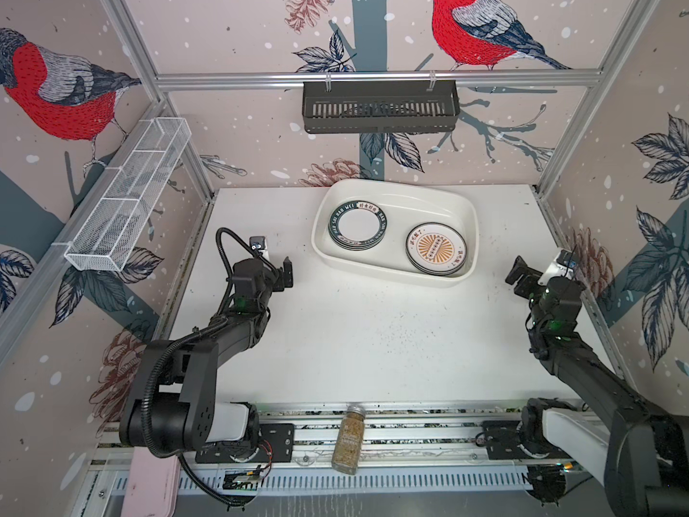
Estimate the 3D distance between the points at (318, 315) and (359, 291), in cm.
13.2
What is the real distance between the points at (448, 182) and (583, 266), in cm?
49.3
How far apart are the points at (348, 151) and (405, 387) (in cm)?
72.2
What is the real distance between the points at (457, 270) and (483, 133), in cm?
45.2
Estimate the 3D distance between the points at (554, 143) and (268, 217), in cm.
96.2
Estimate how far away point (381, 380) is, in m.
0.843
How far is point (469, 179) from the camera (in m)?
1.256
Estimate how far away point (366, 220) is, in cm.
111.9
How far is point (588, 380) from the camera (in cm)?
53.8
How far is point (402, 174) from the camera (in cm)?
123.6
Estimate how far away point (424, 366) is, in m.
0.858
